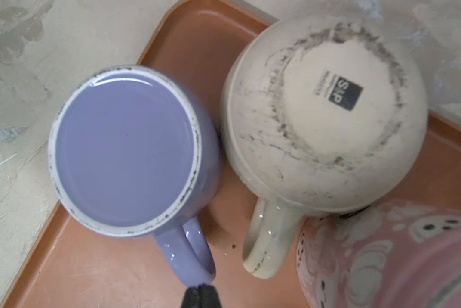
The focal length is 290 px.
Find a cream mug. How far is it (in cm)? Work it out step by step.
Position in the image: (326, 107)
Opposite edges: (245, 48), (361, 208)
Span in the image = √((361 - 245)² + (208 - 48)²) = 198 px
Real span ≈ 8.8 cm
Depth = focal length · real span / span in the image = 290 · 8.8 / 198 = 12.9 cm
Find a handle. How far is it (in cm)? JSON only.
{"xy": [183, 244], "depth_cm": 14.5}
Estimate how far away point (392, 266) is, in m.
0.10
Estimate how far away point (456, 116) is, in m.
0.20
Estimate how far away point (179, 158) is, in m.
0.13
